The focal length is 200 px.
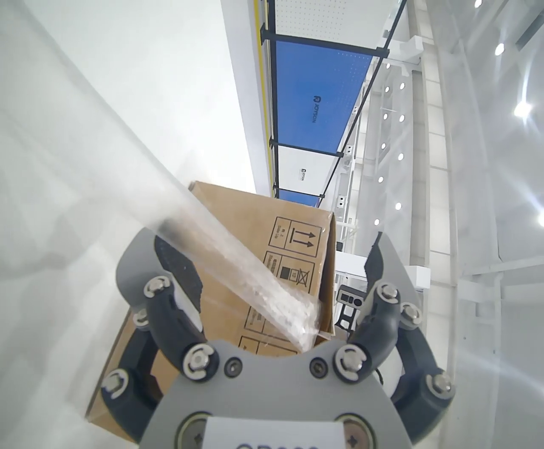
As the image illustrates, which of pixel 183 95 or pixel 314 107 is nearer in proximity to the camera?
pixel 183 95

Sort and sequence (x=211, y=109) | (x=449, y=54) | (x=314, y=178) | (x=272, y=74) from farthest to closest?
1. (x=449, y=54)
2. (x=314, y=178)
3. (x=272, y=74)
4. (x=211, y=109)

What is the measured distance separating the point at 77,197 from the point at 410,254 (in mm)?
10011

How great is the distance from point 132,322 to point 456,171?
34.919 feet

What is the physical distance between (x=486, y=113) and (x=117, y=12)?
34.111 feet

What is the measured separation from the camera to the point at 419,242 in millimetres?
8138

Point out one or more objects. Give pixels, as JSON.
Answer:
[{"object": "tape strip", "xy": [263, 284]}]

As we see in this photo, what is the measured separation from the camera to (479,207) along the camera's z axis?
647.6 centimetres

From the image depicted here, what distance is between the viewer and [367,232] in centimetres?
919.2

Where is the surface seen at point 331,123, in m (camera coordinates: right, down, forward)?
(0.717, -1.321, 2.619)

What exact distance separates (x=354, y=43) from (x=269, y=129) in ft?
4.814

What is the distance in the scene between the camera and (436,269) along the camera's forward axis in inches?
279.34

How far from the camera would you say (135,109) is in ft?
0.456

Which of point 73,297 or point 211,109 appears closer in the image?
point 73,297

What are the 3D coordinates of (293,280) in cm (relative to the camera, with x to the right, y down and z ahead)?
(1.6, 5.2, 19.0)

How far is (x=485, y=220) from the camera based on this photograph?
6159 mm

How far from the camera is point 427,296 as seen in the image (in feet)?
22.605

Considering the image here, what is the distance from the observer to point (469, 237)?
6656 mm
